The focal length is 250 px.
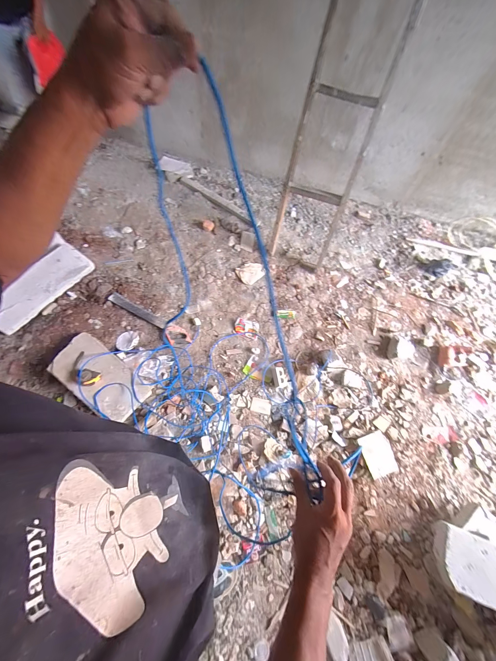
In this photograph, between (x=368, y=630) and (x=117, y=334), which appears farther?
(x=117, y=334)

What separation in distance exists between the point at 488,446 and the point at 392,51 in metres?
2.18

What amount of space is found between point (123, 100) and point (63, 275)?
55.71 inches

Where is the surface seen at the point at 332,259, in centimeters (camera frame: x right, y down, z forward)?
(63.3, -53.2, 190.7)

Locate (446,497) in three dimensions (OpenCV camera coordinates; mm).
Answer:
(941, 792, 1202)

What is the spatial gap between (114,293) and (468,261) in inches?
99.74

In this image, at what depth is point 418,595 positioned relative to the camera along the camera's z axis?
103.3 centimetres

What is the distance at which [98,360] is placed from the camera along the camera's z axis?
1.26m

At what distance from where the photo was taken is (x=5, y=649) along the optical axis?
134mm

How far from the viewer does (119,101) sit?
24.5cm

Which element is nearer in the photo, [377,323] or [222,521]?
[222,521]

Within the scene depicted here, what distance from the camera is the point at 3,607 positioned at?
14.3cm

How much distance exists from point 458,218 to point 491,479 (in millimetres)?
1850

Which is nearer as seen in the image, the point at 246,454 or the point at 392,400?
the point at 246,454

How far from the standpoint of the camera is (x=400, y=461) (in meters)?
1.29

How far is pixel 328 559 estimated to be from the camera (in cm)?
33.3

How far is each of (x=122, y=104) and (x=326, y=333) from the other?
1.55m

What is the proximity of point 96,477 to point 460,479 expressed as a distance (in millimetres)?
1658

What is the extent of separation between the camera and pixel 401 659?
925mm

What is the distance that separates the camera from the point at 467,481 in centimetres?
123.8

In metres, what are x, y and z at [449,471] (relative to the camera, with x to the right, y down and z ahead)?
(1.001, 0.704, 1.261)

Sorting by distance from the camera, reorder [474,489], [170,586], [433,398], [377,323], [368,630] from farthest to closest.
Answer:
[377,323]
[433,398]
[474,489]
[368,630]
[170,586]

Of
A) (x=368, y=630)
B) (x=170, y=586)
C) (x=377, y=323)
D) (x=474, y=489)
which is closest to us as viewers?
(x=170, y=586)
